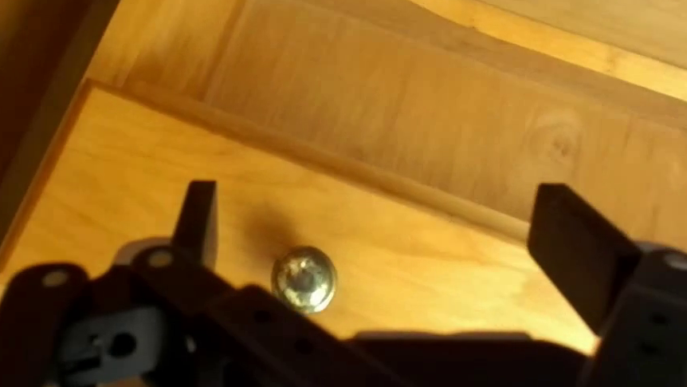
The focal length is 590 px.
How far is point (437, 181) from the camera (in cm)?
37.3
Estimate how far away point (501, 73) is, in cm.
38.8
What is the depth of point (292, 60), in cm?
39.7
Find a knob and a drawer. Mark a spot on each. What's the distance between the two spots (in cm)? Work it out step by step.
Knob: pixel (304, 280), depth ≈ 18.8 cm
Drawer: pixel (353, 226), depth ≈ 20.8 cm
Difference across the image ≈ 2.4 cm
Depth difference = 20.8 − 18.8 = 2.0 cm
Distance = √(difference across the image² + depth difference²) = √(2.4² + 2.0²) = 3.1 cm
